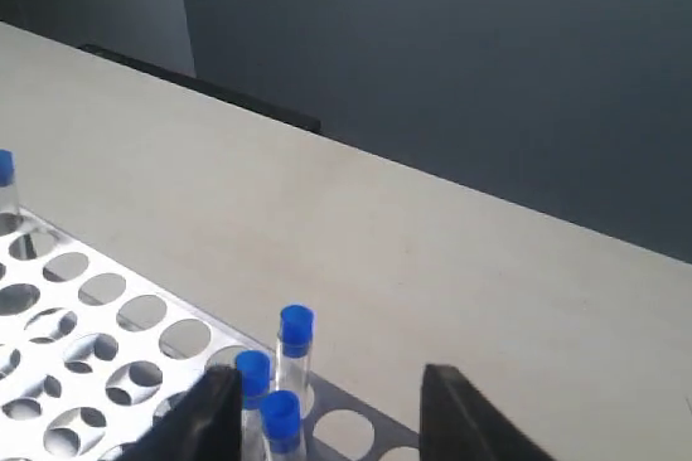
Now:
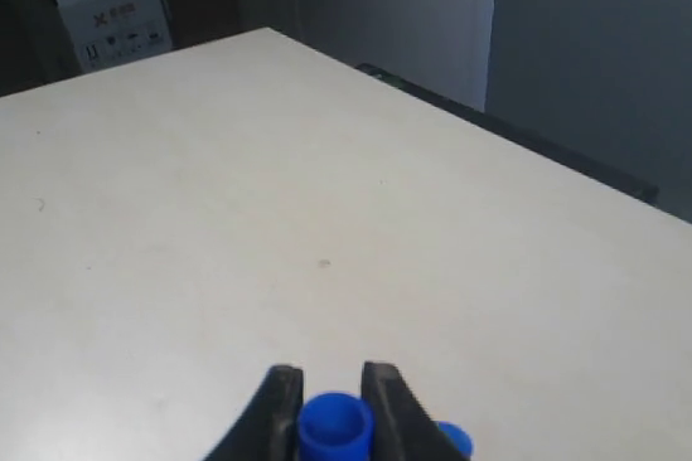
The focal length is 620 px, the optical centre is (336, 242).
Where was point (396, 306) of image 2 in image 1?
[64, 184]
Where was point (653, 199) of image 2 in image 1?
[318, 129]
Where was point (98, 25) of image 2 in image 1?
out of view
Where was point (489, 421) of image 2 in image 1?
[117, 229]
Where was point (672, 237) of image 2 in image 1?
[256, 126]
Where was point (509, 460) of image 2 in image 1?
[126, 244]
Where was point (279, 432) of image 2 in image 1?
on the gripper
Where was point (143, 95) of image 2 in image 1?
out of view
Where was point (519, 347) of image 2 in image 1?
[145, 192]
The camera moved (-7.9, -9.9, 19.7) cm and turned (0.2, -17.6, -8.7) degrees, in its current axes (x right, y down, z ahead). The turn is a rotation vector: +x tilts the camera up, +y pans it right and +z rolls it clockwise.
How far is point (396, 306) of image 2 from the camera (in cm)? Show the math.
In image 1: (64, 184)
Lens distortion: small
Without the rotation = (64, 184) rotated by (-0.2, 17.6, 8.7) degrees = (280, 167)
Parallax in y = 167 - 306 = -139 px
Pixels from centre = 167 - 242 = -75 px
Depth = (focal length × move down - pixels from centre × move ahead) / parallax = (620 × (-9.9) - (-75) × 19.7) / (-139) = (-6138 - (-1477.5)) / (-139) = -4660.5 / (-139) = 33.5 cm
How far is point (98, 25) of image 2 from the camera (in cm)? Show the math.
In image 1: out of view, so can't triangulate
Depth ≈ 127.7 cm
